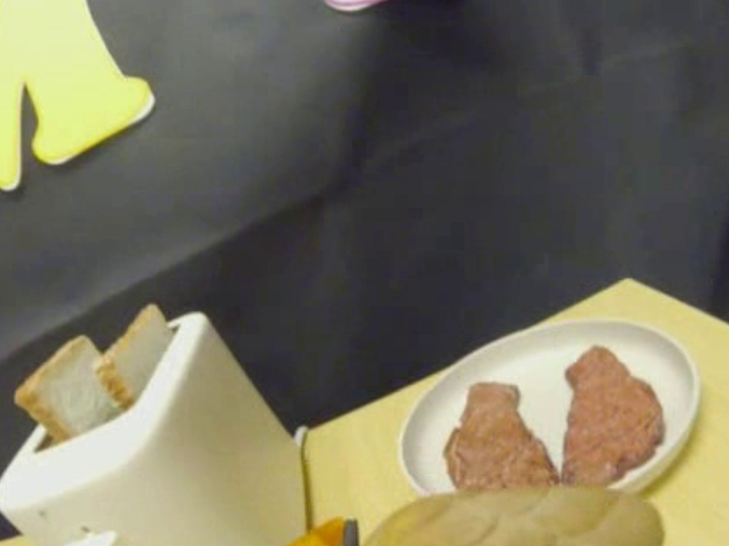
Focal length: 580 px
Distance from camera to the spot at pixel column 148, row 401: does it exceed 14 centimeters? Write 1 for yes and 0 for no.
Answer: 1
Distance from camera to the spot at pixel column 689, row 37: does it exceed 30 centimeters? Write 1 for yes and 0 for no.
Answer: 1
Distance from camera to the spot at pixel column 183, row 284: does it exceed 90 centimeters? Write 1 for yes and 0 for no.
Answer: 0
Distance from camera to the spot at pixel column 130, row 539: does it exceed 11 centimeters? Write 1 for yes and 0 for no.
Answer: 1
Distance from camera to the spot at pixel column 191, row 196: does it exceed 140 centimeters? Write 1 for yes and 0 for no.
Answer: 0
